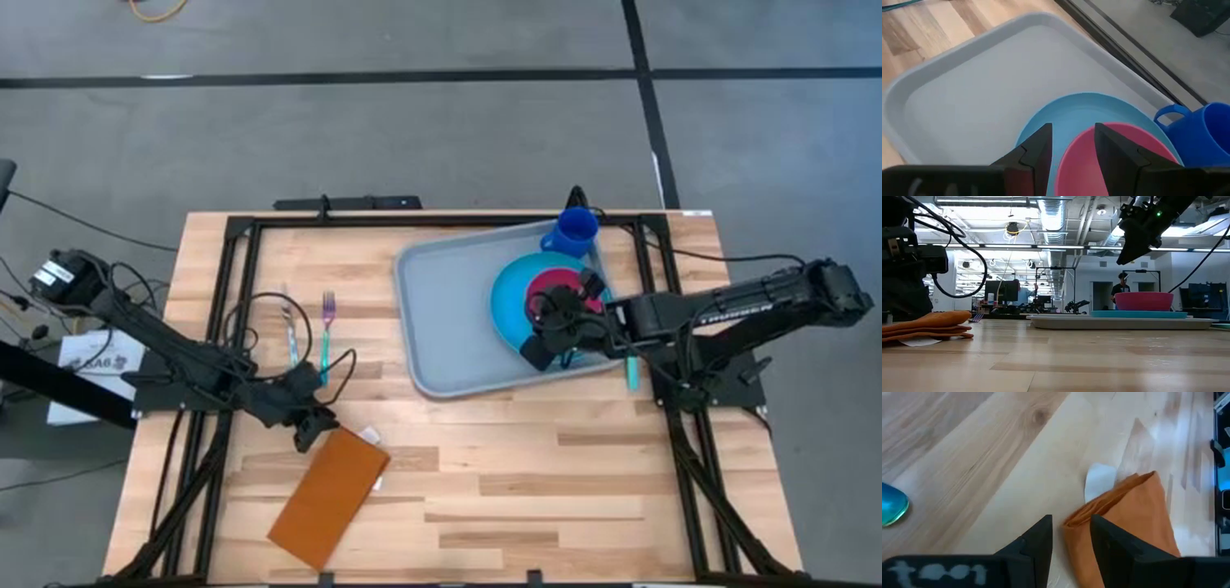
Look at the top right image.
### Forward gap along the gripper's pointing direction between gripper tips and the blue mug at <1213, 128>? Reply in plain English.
The approach depth from the fingertips to the blue mug at <1213, 128> is about 0.138m.

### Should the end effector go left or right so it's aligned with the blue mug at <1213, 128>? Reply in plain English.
In the photo, the blue mug at <1213, 128> is found to the right of the gripper.

